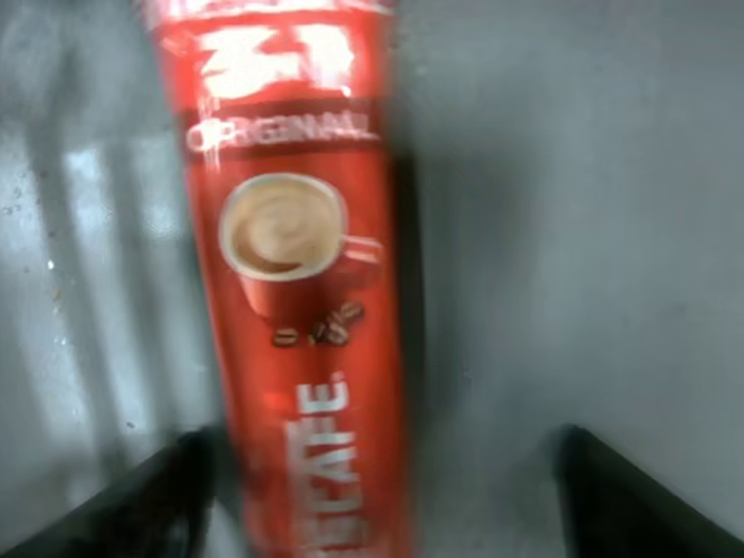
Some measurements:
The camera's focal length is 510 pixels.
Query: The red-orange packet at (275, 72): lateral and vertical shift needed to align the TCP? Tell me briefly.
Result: Adjust 1.4 cm to the left and 6.8 cm up.
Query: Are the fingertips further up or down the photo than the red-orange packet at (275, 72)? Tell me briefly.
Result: In the photo, the fingertips appear further down.
